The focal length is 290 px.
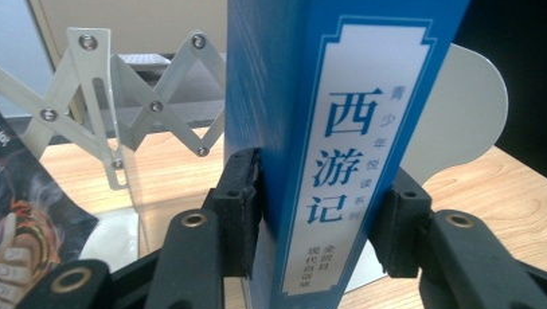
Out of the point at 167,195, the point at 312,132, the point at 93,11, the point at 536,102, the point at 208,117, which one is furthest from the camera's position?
the point at 208,117

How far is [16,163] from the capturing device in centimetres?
18.2

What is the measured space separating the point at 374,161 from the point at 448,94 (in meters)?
0.166

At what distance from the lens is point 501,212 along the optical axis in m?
0.318

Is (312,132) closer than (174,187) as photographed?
Yes

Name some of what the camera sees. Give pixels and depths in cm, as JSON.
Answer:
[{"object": "white end plate", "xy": [463, 109], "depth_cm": 19.0}]

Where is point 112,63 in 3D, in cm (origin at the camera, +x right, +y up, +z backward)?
(-10.9, 6.1, -19.7)

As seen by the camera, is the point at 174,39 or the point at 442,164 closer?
the point at 442,164

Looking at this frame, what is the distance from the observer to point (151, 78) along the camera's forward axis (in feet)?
5.882

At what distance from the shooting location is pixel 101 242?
0.233 metres

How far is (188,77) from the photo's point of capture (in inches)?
74.99

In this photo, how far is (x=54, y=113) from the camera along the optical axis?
0.656ft

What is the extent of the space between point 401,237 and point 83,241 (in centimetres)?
24.4

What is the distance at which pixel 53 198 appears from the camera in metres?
0.209

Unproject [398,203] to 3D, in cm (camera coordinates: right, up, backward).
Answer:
(3.2, -1.2, -7.3)

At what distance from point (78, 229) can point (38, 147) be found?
68 mm

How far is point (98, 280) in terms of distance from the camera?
5.4cm

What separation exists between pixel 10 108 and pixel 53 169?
129.7 cm
